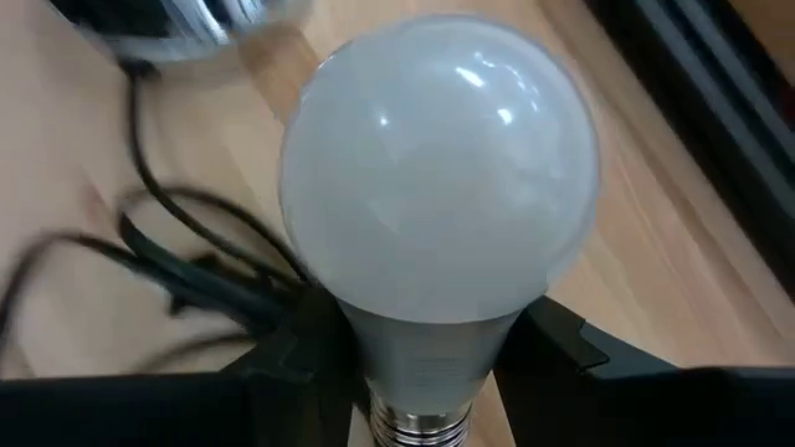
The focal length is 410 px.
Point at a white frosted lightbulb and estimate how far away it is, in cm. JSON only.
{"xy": [439, 162], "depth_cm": 5.7}
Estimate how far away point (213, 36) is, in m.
0.14
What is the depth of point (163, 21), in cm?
13.7
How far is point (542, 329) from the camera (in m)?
0.07
